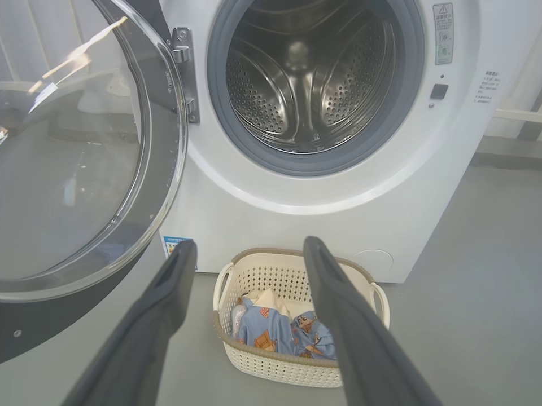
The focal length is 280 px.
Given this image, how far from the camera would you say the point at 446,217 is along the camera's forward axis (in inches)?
37.02

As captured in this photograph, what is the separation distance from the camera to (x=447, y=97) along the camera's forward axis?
44.1 cm

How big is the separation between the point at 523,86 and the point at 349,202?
1.262 meters

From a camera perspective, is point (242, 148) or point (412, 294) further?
point (412, 294)

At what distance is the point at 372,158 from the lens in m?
0.510

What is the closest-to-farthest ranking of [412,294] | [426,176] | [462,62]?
[462,62] < [426,176] < [412,294]

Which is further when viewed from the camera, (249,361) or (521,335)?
(521,335)

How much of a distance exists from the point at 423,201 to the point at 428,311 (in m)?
0.272

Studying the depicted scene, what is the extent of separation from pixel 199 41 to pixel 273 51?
29.7 cm

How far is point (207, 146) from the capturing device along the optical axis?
497mm

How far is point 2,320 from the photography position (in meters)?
0.248

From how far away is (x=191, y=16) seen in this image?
0.373 metres

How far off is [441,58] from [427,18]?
62mm

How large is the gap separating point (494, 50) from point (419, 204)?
0.271 metres

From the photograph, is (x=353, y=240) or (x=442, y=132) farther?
(x=353, y=240)

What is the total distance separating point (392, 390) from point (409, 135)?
1.616ft

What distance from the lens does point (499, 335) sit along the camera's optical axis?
602 mm

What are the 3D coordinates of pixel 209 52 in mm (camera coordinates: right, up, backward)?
(-90, 221, -401)

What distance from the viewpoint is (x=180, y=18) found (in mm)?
372

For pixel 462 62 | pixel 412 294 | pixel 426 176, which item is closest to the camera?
pixel 462 62

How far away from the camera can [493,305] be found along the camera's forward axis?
0.663m

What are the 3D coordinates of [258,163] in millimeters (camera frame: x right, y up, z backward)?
(-24, 73, -519)

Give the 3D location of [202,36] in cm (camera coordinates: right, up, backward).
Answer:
(-9.8, 23.7, -38.8)
